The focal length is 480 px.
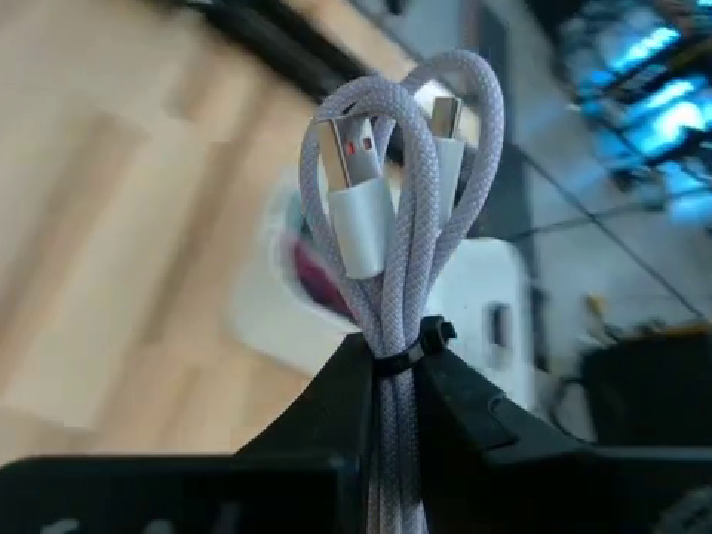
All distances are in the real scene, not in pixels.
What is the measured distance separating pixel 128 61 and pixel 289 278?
0.586 feet

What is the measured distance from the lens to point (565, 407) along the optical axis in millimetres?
2086

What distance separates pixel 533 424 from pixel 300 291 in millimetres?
271

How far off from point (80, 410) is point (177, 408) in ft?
0.151

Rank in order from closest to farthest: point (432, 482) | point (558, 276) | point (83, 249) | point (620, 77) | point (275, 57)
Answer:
point (432, 482), point (83, 249), point (275, 57), point (558, 276), point (620, 77)

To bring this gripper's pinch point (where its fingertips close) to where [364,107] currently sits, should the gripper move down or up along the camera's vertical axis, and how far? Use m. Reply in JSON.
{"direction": "up", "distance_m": 0.048}

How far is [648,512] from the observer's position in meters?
0.036

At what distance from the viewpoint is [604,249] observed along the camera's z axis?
3113 millimetres

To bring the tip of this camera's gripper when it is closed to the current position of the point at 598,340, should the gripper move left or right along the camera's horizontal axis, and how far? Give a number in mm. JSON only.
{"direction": "right", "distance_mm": 1273}

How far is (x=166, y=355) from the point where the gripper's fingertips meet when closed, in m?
0.186

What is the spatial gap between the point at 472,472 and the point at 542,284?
2.491 meters

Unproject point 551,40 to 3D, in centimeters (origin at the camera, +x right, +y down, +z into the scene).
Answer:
(168.2, -195.2, 414.3)

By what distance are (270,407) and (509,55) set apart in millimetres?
3632

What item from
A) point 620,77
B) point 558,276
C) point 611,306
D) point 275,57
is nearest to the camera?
point 275,57

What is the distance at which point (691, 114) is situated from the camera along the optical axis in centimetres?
374.3

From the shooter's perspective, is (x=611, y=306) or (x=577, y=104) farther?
(x=577, y=104)

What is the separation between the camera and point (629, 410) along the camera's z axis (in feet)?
6.813

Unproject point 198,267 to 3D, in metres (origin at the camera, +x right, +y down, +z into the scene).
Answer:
(-0.096, 0.000, 0.287)

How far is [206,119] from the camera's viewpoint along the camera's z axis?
1.098 ft

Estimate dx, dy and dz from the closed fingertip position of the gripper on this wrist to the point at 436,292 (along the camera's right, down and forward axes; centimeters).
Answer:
(6.2, 0.4, 31.2)

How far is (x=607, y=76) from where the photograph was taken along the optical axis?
157.69 inches

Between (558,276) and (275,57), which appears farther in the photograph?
(558,276)

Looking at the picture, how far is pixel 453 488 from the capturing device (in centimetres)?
7.2

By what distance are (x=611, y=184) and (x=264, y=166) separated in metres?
3.981

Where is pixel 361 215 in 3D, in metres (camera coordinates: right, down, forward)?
(0.001, -0.009, 0.086)

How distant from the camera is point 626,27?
389.9 cm
